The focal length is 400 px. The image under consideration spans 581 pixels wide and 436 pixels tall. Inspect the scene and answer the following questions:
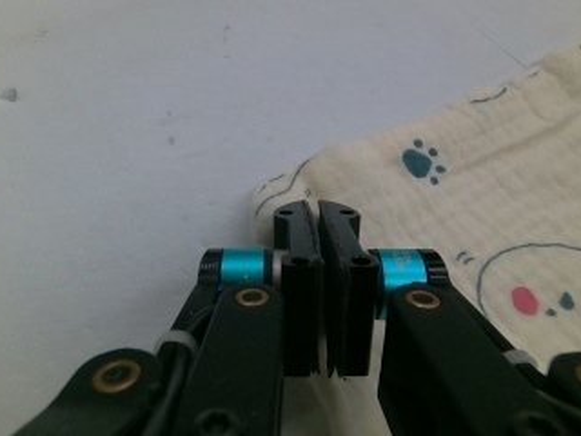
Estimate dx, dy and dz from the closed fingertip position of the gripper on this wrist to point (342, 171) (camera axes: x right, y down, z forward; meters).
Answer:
(0.012, -0.023, 0.019)

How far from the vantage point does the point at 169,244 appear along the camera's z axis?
0.11 m

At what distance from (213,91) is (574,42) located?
169 millimetres

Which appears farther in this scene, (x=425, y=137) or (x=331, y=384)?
(x=425, y=137)

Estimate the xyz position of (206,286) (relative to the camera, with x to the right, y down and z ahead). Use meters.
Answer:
(-0.017, 0.014, 0.081)

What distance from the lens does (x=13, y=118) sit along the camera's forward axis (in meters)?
0.13

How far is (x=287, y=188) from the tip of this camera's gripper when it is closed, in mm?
19

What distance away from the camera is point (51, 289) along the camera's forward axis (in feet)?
0.34

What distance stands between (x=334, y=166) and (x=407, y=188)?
0.99 inches

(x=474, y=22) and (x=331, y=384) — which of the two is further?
(x=474, y=22)

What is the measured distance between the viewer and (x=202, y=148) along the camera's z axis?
0.13m

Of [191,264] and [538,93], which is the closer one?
[191,264]

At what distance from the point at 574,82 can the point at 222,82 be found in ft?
0.49

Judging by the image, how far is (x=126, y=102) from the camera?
0.14 m

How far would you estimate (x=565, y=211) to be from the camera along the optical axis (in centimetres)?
13.7

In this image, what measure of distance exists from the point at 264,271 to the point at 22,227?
77 mm

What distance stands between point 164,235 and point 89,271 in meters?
0.02

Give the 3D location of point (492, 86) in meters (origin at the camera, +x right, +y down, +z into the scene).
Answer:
(0.083, -0.054, 0.164)

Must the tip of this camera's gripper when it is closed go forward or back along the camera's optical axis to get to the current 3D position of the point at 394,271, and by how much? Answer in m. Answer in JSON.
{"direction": "back", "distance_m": 0.033}

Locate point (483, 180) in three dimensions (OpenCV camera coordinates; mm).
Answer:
(67, -13, 139)

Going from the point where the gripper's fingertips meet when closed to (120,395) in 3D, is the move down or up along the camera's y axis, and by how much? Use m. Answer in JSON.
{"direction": "down", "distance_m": 0.016}

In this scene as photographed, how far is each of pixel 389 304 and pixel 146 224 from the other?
75 mm

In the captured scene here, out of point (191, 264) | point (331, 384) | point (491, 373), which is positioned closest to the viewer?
point (491, 373)

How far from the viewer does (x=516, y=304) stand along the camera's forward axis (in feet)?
0.39

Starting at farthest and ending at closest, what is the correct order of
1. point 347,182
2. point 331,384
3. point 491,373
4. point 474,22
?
1. point 474,22
2. point 347,182
3. point 331,384
4. point 491,373

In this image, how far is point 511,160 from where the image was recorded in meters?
0.14

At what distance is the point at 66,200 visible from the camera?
0.12m
